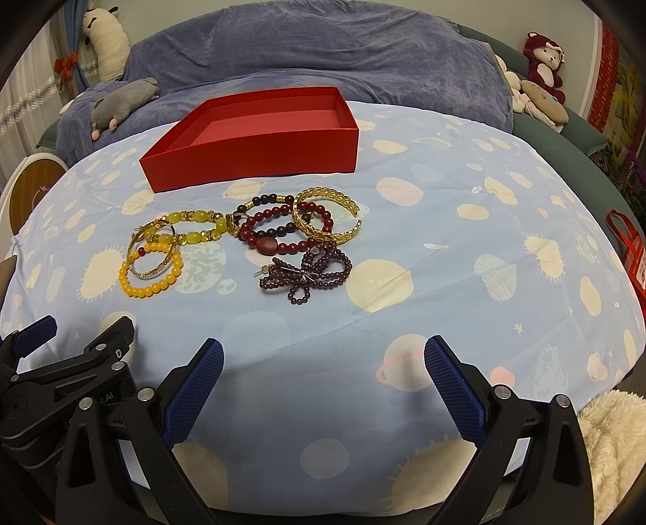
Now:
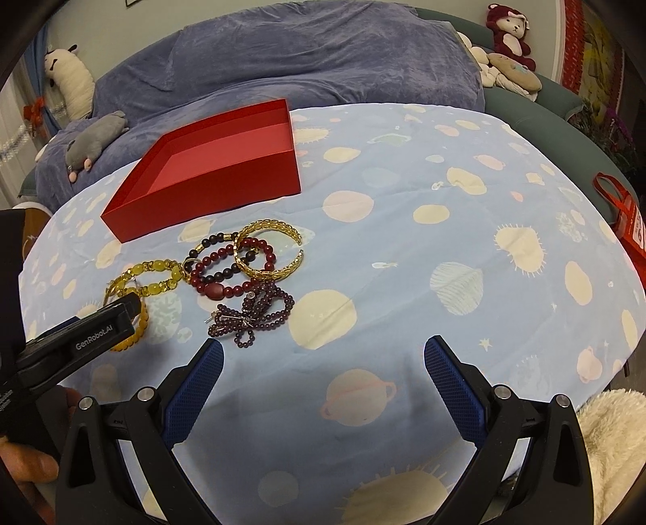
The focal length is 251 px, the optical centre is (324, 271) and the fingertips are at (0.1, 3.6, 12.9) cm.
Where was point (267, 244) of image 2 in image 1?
[326, 210]
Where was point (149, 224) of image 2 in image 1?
[189, 177]
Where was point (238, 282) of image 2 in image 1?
[294, 241]
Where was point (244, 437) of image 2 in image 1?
[292, 398]
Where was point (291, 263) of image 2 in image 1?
[351, 230]
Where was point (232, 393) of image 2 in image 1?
[282, 350]
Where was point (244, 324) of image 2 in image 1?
[303, 279]
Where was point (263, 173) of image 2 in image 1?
[318, 146]
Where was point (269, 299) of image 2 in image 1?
[329, 259]
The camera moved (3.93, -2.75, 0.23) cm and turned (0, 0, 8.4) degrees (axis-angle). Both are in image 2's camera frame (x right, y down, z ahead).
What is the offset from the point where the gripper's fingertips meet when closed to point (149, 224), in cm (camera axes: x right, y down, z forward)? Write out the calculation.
In image 1: (189, 177)
Lens distortion: too large to triangulate
Depth by eye ≈ 22.8 cm
Right of the camera ≈ -19.7 cm
Down from the camera ≈ -5.3 cm
From the fingertips = (right, down, depth) - fingertips = (-19.7, -5.3, 22.8) - (0.1, 3.6, 12.9) = (-19.8, -8.9, 9.9) cm
Between the fingers? no
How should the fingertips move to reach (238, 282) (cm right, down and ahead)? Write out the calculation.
In image 1: (294, 241)
Lens distortion: small
Corrected for the turn = (294, 241) rotated by (0, 0, -8.4) degrees = (290, 246)
Shift in x = 290 - 238 = 52 px
Pixels from centre = 290 - 324 = -34 px
Depth = (focal length × move right - pixels from centre × move ahead) / shift = (251 × 3.93 - (-34) × 0.23) / 52 = (986.43 - (-7.82)) / 52 = 994.25 / 52 = 19.1 cm
Right of the camera ≈ -6.8 cm
Down from the camera ≈ 0.9 cm
From the fingertips = (right, down, depth) - fingertips = (-6.8, 0.9, 19.1) - (0.1, 3.6, 12.9) = (-6.9, -2.7, 6.2) cm
Between the fingers? no
